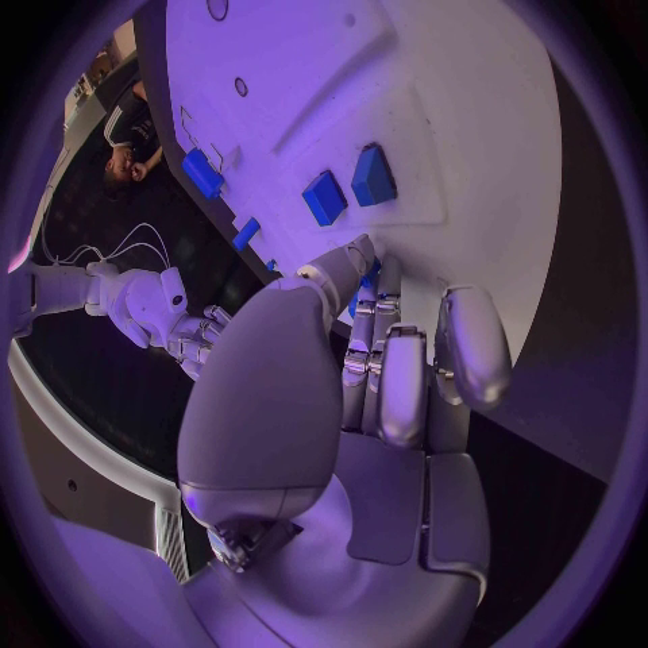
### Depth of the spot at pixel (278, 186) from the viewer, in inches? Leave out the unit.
5.9

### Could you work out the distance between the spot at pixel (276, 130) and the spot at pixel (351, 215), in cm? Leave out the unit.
6.9

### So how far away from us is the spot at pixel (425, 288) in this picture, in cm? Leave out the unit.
12.4

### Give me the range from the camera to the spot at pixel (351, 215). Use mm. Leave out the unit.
113

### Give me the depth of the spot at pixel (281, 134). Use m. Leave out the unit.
0.091

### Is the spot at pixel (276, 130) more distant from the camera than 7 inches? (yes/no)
no

